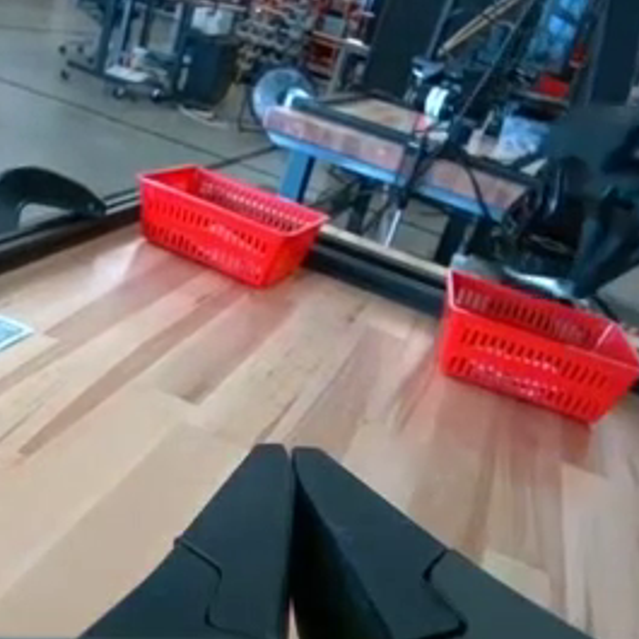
I'm wondering whether the red basket at (541, 350) is less wide than 4 inches. Reply YES or NO. NO
What's the distance from my viewpoint to the red basket at (541, 350)? No need to be exact. Reply in plain English. The camera is 23 inches from the red basket at (541, 350).
